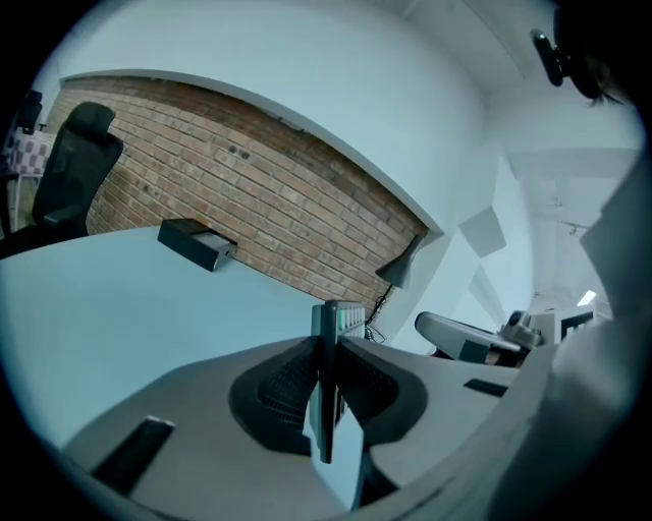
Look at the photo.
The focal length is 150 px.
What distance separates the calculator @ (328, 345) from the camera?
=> The depth is 9.4 centimetres.
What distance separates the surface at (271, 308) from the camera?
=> The depth is 47.0 centimetres.
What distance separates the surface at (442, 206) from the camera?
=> The depth is 68.1 centimetres.
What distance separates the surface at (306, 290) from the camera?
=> The depth is 74.8 centimetres.
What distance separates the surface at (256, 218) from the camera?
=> The depth is 62.1 centimetres.
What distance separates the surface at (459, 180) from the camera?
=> The depth is 67.9 centimetres.
